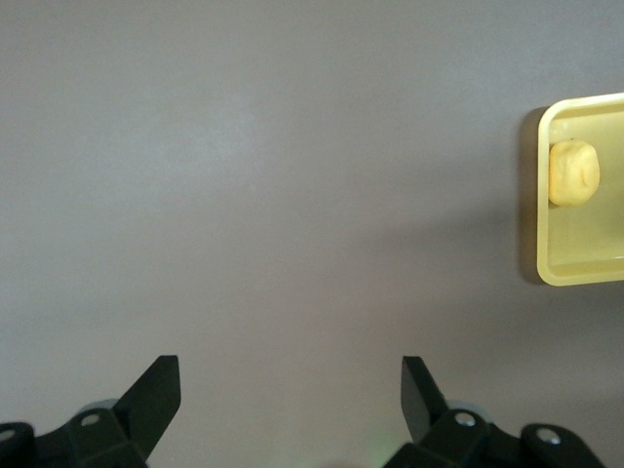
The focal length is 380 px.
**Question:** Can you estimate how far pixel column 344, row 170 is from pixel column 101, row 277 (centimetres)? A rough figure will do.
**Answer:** About 41 cm, straight-line.

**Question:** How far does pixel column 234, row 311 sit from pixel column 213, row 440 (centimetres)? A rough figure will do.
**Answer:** About 24 cm, straight-line.

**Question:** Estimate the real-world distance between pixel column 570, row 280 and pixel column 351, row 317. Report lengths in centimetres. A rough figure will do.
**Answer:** About 32 cm, straight-line.

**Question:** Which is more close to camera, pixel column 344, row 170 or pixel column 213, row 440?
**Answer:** Looks like pixel column 344, row 170.

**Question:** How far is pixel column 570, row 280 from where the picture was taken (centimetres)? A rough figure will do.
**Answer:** 54 cm or so.

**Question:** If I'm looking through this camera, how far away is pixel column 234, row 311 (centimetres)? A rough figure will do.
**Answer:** I'd say 59 cm.

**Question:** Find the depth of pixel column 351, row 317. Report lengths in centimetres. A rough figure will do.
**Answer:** I'd say 58 cm.

